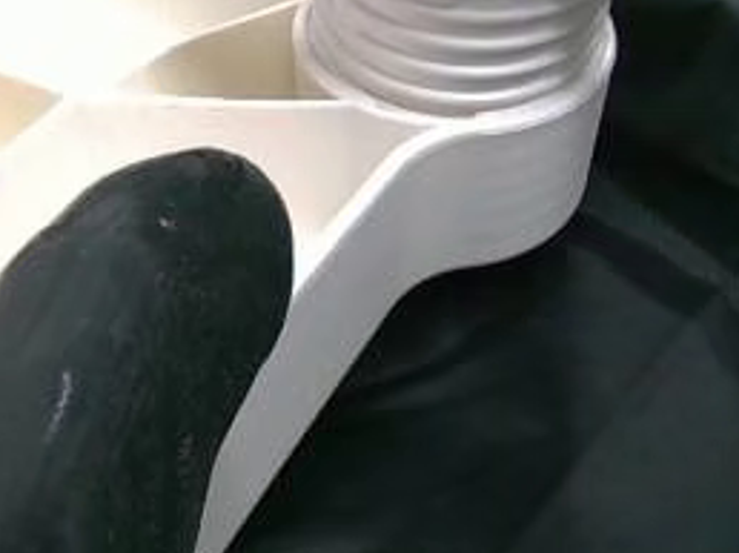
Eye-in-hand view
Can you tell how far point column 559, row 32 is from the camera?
164 millimetres
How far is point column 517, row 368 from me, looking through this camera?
174 millimetres
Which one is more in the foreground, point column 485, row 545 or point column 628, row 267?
Point column 485, row 545
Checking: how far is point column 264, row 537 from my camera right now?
159 millimetres
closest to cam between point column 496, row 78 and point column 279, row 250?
Point column 279, row 250
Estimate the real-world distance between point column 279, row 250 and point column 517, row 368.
82 millimetres
